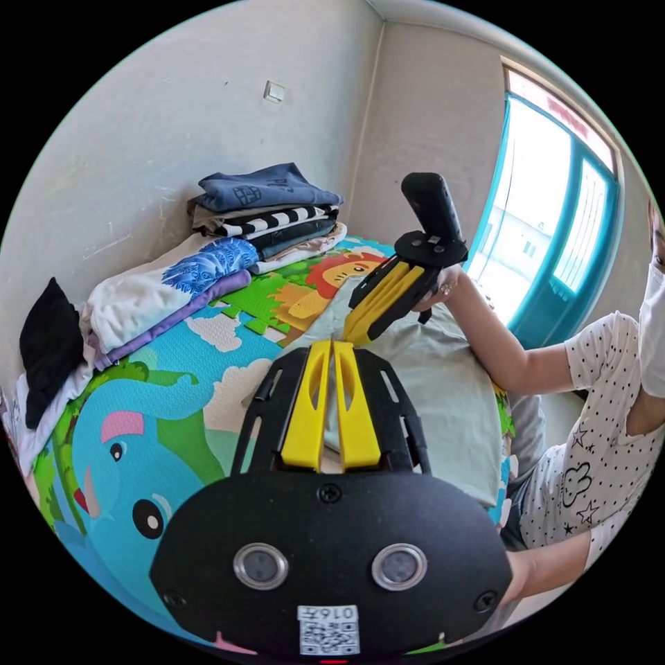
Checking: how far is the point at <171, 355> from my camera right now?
It's about 29.0 centimeters away.
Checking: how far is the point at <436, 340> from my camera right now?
It's about 38.3 centimeters away.
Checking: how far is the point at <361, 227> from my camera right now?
It's about 179.7 centimeters away.
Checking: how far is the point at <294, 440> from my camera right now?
It's about 6.6 centimeters away.
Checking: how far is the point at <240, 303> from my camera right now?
It's about 42.9 centimeters away.
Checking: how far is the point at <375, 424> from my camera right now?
It's about 7.1 centimeters away.
